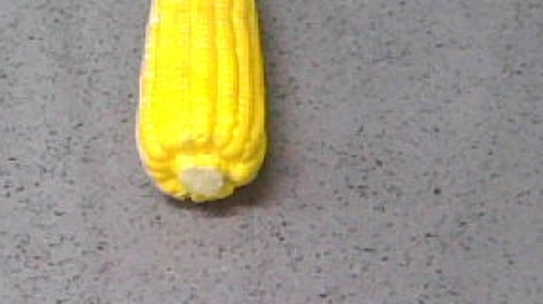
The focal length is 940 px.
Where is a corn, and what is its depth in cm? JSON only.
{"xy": [201, 142], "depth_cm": 34.9}
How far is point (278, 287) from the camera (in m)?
0.351
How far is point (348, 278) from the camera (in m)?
0.352
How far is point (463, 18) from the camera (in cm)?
45.2
